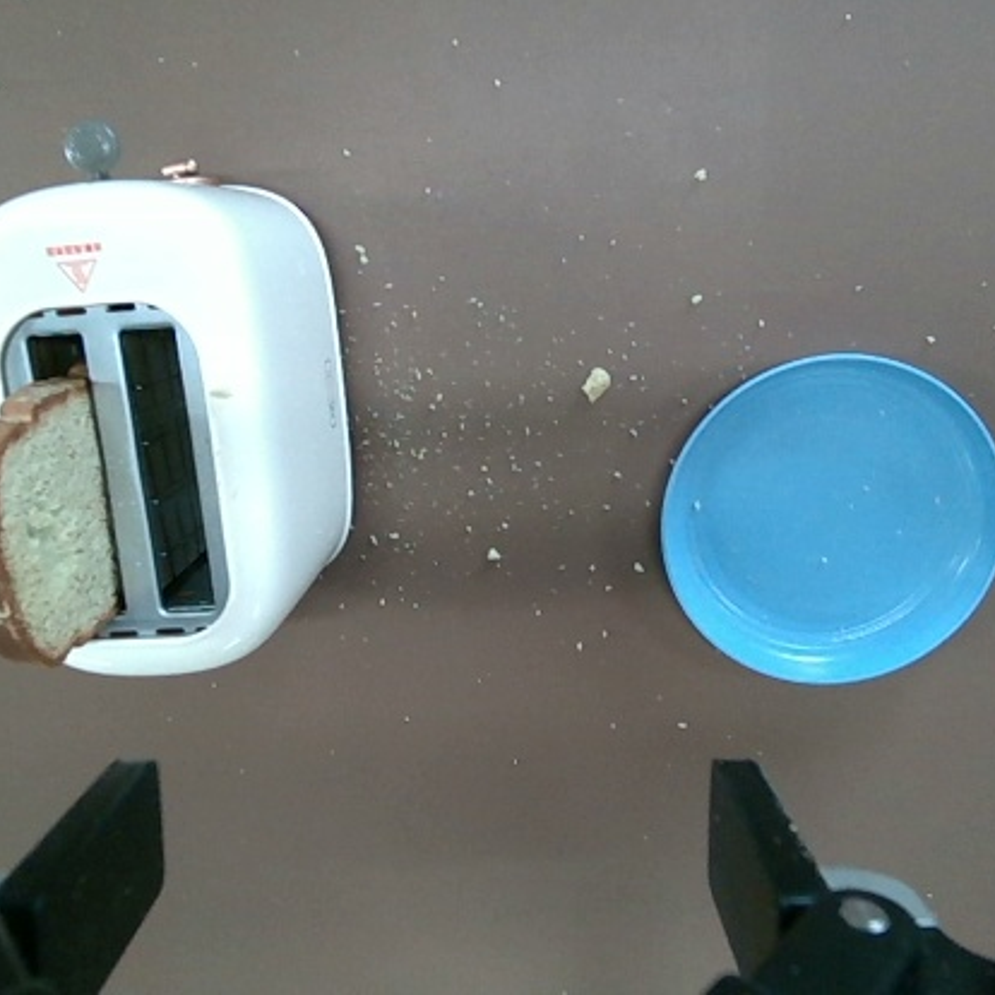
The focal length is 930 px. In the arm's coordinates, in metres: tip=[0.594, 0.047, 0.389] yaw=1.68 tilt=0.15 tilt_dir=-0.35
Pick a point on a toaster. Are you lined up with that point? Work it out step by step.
Toaster: at (188, 292)
Where the gripper would land: (525, 382)
Offset right in the image: about -0.134 m
Offset up in the image: about 0.069 m
Image right, in the arm's axes = (cos(yaw), sin(yaw)) = (cos(1.68), sin(1.68)) = (-0.109, 0.994)
Image up, in the arm's axes = (-sin(yaw), cos(yaw)) = (-0.994, -0.109)
Move = offset right * image right + offset up * image up = -0.134 * (-0.109, 0.994) + 0.069 * (-0.994, -0.109) = (-0.054, -0.141) m
Goal = tip + move = (0.594, 0.047) + (-0.054, -0.141) = (0.540, -0.094) m
Distance to move = sqrt((-0.054)^2 + (-0.141)^2) = 0.151 m
Lined up (within 0.02 m)? 0.151 >= 0.02, so no
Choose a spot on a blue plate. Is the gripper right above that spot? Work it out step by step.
Blue plate: at (835, 513)
Where the gripper would land: (525, 382)
Offset right in the image: about 0.182 m
Offset up in the image: about -0.080 m
Image right, in the arm's axes = (cos(yaw), sin(yaw)) = (cos(1.68), sin(1.68)) = (-0.109, 0.994)
Image up, in the arm's axes = (-sin(yaw), cos(yaw)) = (-0.994, -0.109)
Move = offset right * image right + offset up * image up = 0.182 * (-0.109, 0.994) + (-0.080) * (-0.994, -0.109) = (0.060, 0.190) m
Goal = tip + move = (0.594, 0.047) + (0.060, 0.190) = (0.654, 0.237) m
Distance to move = sqrt(0.060^2 + 0.190^2) = 0.199 m
Lined up (within 0.02 m)? 0.199 >= 0.02, so no
